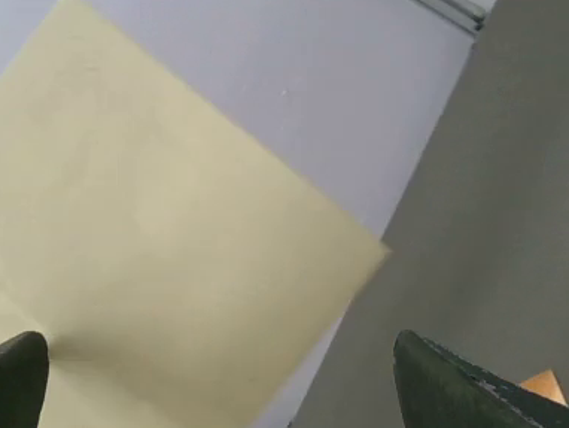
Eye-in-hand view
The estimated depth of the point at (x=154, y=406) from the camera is 5.9 inches.
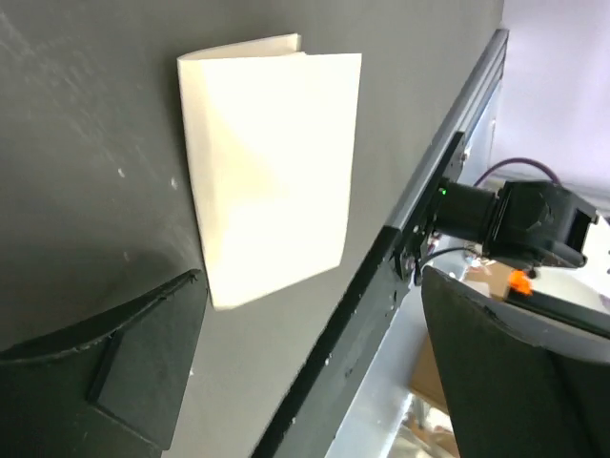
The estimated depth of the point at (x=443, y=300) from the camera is 4.9 inches.
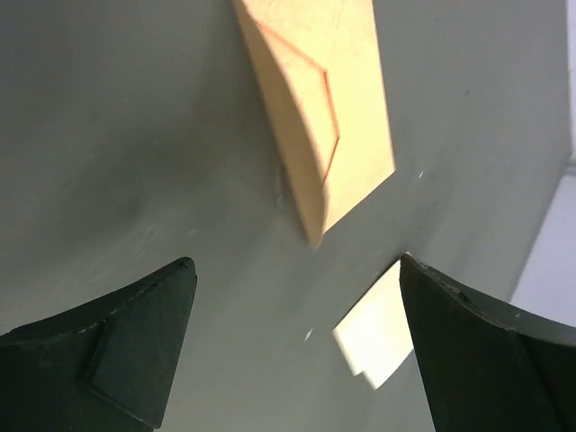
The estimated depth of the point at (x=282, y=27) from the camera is 8.0 inches.
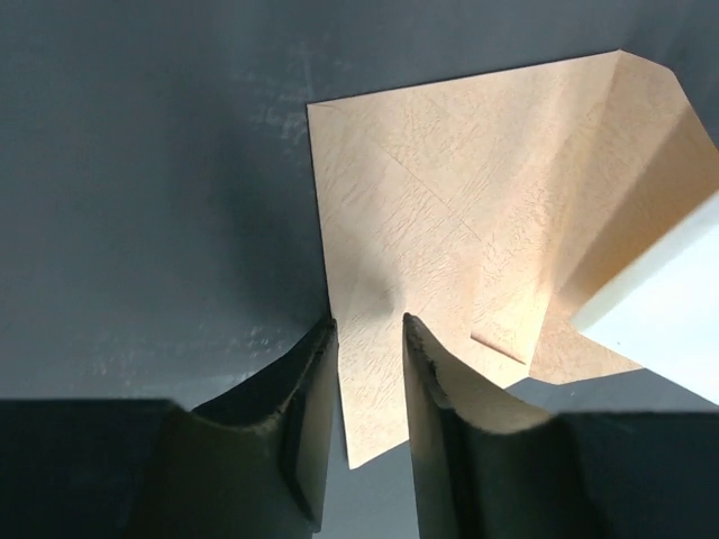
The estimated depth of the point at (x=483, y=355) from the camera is 8.1 inches.
